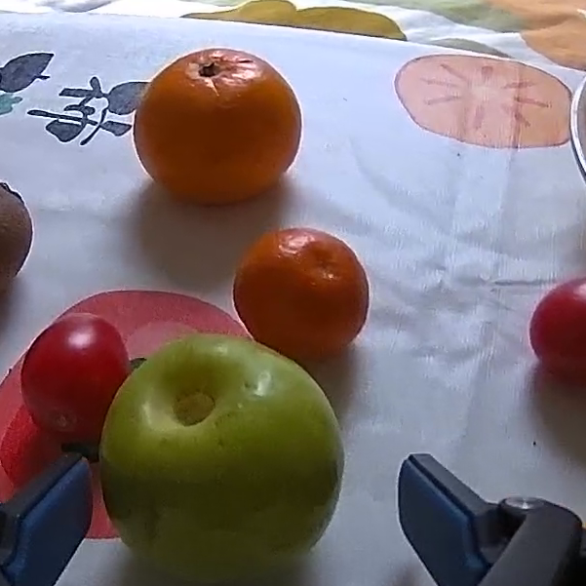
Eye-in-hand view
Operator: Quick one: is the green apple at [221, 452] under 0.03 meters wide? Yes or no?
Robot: no
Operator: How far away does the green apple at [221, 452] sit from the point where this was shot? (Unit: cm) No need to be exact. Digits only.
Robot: 12
